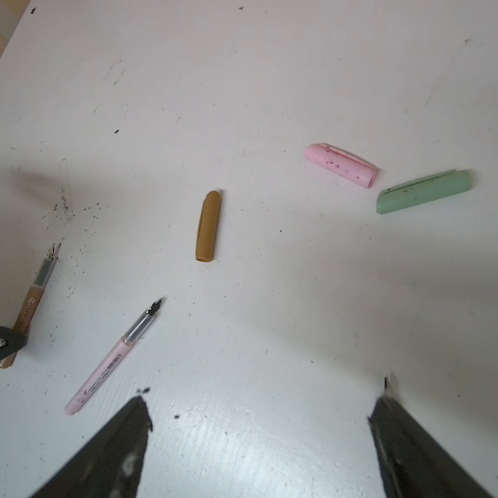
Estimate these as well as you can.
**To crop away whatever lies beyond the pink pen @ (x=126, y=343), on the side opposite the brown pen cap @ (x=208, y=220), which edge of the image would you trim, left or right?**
left

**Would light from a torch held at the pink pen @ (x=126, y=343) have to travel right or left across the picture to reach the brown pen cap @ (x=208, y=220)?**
right

